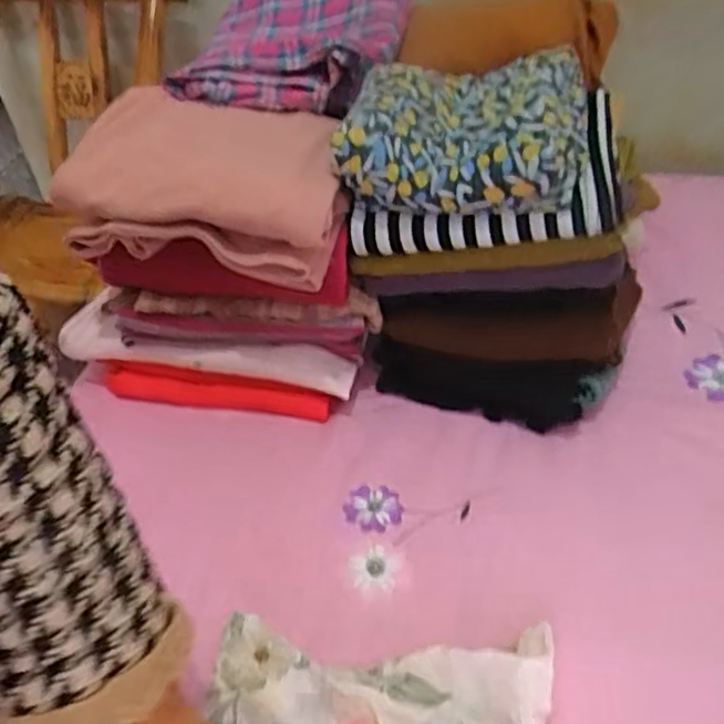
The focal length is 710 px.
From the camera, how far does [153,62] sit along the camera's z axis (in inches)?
48.41

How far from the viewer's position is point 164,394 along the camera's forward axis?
66.3cm

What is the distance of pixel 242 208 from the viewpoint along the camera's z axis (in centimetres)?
50.5

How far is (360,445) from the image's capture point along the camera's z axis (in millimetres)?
607

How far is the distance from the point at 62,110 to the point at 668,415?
1.10m

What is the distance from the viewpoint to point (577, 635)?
0.47 metres

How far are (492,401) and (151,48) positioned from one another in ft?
3.03

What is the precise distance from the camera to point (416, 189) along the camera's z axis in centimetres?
51.0

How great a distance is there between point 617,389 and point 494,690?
11.80 inches

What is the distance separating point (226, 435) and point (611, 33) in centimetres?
51.1

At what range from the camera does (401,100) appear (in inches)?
21.03

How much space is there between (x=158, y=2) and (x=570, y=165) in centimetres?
85.0

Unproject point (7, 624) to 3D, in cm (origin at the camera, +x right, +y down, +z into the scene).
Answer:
(-15.0, 11.1, 30.1)

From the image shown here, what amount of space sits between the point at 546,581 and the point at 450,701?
0.366 ft

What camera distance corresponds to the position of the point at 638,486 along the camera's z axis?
21.56 inches

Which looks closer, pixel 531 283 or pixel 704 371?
pixel 531 283

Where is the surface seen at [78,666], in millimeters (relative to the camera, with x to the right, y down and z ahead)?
(-123, 132, 310)

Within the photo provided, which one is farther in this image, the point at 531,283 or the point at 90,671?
the point at 531,283

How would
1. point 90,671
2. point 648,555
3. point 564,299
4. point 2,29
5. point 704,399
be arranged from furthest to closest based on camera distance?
point 2,29 → point 704,399 → point 564,299 → point 648,555 → point 90,671

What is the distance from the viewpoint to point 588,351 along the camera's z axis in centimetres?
58.4

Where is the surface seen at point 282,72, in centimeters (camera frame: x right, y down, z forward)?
(-6.9, -25.3, 62.3)

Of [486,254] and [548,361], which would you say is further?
[548,361]

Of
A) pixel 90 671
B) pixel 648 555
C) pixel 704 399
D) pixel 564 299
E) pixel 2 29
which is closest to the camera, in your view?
pixel 90 671
